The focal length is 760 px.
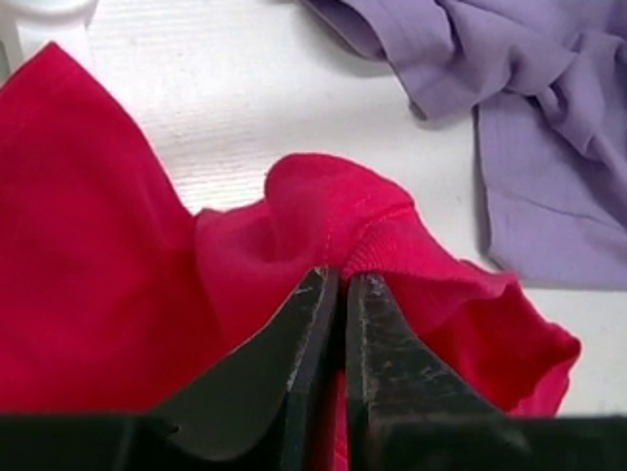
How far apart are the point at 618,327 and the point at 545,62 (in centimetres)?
16.6

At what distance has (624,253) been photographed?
1.500 feet

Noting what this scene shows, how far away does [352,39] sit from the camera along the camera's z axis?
407 millimetres

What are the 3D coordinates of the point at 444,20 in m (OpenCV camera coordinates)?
(0.073, -0.120, 0.411)

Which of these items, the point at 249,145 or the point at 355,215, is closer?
the point at 355,215

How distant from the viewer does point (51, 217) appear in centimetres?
30.0

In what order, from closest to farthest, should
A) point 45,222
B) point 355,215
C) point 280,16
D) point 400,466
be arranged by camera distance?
point 400,466, point 355,215, point 45,222, point 280,16

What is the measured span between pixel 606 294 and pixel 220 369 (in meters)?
0.405

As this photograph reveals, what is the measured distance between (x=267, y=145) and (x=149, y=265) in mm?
97

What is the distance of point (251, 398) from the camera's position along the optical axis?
0.282 feet

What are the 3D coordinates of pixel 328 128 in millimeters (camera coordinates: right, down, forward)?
(8, -56, 393)

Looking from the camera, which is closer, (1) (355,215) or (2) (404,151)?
(1) (355,215)

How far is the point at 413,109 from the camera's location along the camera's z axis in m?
0.424

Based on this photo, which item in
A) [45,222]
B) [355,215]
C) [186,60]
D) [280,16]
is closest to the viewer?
[355,215]

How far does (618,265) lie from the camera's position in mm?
456

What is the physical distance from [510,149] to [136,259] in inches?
9.42

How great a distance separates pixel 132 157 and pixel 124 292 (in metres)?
0.055

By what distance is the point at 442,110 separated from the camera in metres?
0.422

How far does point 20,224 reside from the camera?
29.6 centimetres

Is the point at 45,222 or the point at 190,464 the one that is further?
the point at 45,222

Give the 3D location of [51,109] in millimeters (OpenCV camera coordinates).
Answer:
(-104, -51, 307)

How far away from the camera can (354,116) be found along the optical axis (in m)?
0.403
